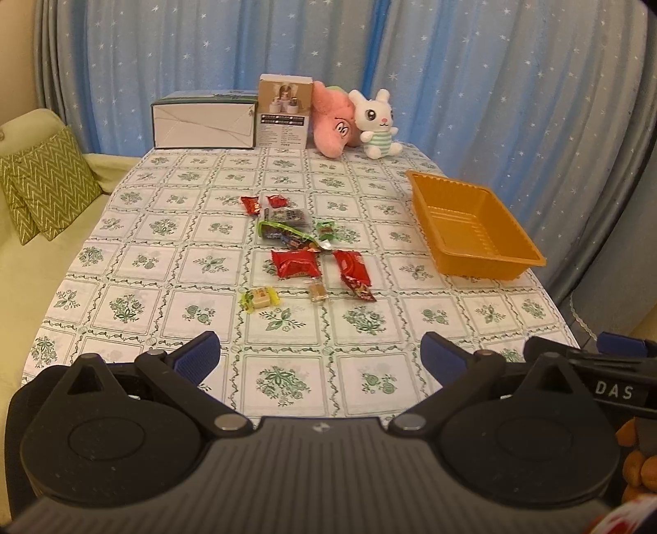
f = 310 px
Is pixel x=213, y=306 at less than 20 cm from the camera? no
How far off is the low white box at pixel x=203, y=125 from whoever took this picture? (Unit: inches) 26.3 in
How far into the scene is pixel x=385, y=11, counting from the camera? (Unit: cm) 68.0 cm
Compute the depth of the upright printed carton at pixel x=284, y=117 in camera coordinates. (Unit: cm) 70.7 cm
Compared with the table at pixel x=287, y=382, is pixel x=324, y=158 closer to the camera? no
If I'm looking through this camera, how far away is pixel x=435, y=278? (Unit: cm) 44.7 cm
